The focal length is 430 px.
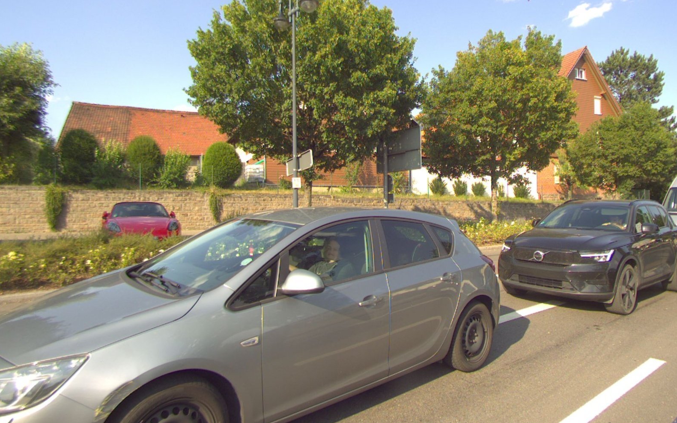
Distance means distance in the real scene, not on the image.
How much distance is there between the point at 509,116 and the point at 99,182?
18882mm

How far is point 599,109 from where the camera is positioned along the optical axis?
3633cm

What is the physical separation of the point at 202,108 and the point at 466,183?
858 inches

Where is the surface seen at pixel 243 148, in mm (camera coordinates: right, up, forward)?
(-3035, 1946, 13771)

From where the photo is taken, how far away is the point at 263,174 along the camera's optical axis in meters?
26.2

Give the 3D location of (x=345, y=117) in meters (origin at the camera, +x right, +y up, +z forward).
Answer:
(0.21, 2.55, 11.88)

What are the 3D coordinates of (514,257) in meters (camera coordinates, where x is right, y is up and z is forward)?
(2.77, -0.71, 6.62)

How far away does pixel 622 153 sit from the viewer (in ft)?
72.5

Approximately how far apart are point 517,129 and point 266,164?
1457 centimetres

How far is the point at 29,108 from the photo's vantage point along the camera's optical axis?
65.3 ft

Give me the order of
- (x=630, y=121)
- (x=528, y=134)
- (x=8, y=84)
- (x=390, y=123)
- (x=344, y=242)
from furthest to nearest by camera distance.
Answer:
(x=630, y=121) → (x=8, y=84) → (x=528, y=134) → (x=390, y=123) → (x=344, y=242)

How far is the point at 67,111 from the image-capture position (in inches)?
1513

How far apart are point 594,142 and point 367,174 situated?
1363 cm

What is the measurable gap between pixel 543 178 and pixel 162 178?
28.2 m

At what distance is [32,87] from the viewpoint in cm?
2091

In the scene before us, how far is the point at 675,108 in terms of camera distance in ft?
125

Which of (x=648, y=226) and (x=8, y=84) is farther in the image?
(x=8, y=84)

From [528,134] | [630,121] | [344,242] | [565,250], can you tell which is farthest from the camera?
[630,121]

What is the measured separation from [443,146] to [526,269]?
1229 centimetres

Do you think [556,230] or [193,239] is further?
[556,230]

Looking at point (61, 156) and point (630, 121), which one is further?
point (630, 121)

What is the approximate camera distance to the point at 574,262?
19.2 ft

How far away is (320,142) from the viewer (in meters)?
14.2
